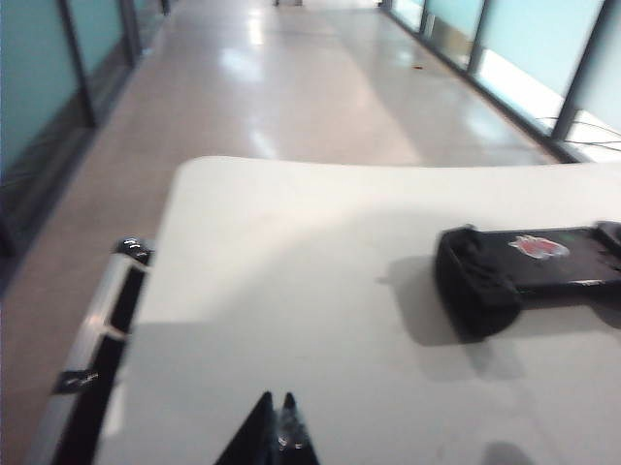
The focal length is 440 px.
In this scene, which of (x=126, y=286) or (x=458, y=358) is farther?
(x=126, y=286)

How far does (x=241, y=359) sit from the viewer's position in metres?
0.329

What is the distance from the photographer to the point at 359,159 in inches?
86.44

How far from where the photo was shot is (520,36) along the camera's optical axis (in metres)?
2.678

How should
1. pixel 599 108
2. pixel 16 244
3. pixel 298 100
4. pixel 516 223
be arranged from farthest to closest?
pixel 298 100 > pixel 599 108 > pixel 16 244 > pixel 516 223

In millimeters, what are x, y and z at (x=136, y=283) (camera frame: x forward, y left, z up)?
(434, 179, -49)

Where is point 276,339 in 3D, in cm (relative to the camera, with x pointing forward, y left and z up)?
(34.7, 3.4, -8.4)

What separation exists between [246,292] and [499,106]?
2.910 metres

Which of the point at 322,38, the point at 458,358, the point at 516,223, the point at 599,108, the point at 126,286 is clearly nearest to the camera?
the point at 458,358

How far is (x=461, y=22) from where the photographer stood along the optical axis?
341.8 cm

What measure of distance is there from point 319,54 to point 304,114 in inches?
49.96

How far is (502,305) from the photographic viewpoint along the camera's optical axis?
13.53 inches

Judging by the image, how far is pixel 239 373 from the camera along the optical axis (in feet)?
1.049

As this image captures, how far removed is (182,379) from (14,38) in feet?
5.452

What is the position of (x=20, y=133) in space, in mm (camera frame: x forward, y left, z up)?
(1510, 1018, 345)

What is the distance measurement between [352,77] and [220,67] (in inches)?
37.92

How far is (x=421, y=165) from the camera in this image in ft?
7.179

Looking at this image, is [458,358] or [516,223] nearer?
[458,358]

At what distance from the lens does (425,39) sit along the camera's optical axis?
4.090 metres

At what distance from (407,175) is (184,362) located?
0.373m

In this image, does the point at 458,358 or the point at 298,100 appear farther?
the point at 298,100

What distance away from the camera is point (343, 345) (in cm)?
34.8

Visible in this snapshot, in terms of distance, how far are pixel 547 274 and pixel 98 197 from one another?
176.3cm
